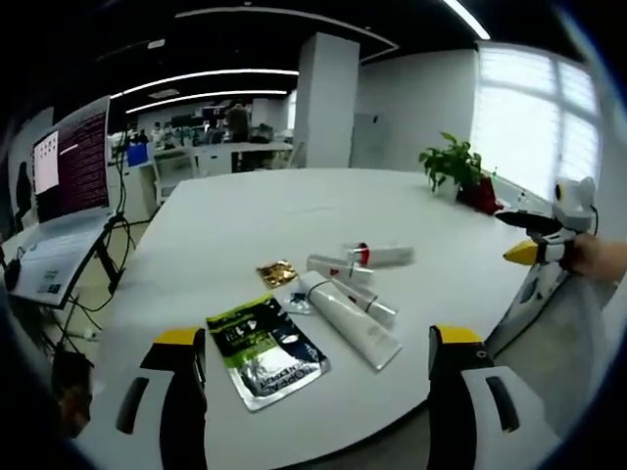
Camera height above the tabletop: 25.5 centimetres
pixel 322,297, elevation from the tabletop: 2.6 centimetres
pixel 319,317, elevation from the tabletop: 0.0 centimetres
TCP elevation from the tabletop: 15.0 centimetres
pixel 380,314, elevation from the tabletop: 1.8 centimetres
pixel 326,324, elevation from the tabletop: 0.0 centimetres
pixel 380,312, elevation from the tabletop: 2.1 centimetres
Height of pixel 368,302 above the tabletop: 2.7 centimetres
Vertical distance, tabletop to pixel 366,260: 1.9 centimetres
